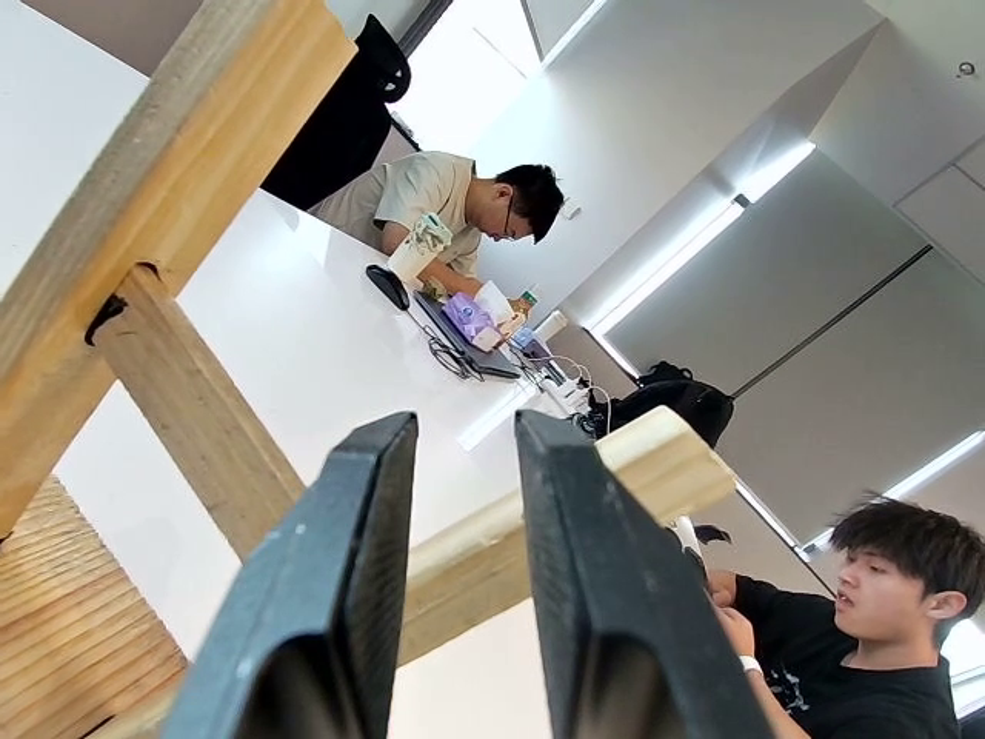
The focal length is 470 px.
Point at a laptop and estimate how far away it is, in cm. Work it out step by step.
Location: (490, 362)
Opposite edges: (418, 304), (509, 378)
Apparent span = √((509 - 418)² + (378 - 304)²) = 117 px
True span ≈ 28.1 cm
Depth = focal length · true span / apparent span = 470 · 28.1 / 117 = 112.9 cm
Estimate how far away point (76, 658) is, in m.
0.161
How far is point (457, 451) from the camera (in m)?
0.610
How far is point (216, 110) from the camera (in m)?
0.121
